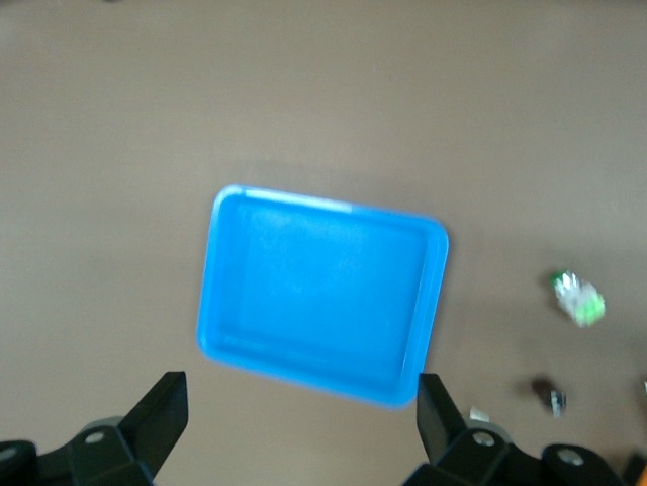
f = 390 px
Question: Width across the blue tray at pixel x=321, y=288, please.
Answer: ~331 millimeters.

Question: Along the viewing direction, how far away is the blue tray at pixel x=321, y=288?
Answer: ~572 millimeters.

